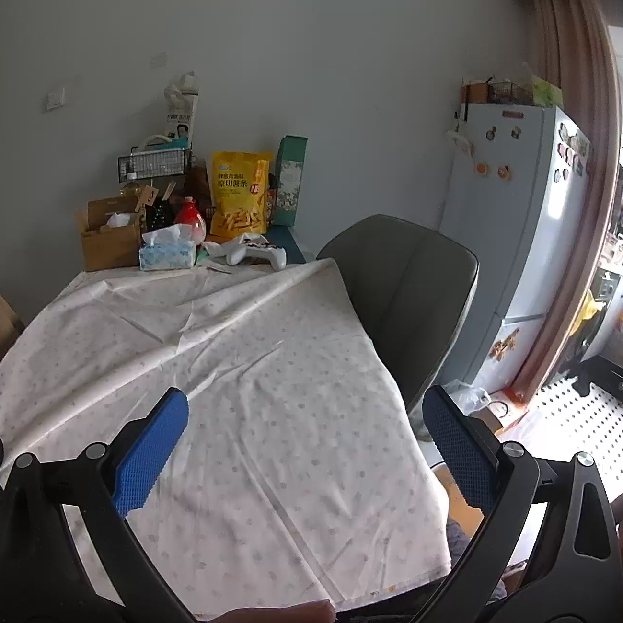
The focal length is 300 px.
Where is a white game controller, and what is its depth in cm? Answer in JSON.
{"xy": [249, 249], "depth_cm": 73.3}
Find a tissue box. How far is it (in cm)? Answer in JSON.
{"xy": [179, 254], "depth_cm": 65.9}
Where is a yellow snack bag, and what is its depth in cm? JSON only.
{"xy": [241, 176], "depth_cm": 85.8}
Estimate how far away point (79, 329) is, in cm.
43.3
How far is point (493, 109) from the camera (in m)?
0.819
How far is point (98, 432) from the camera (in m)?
0.278
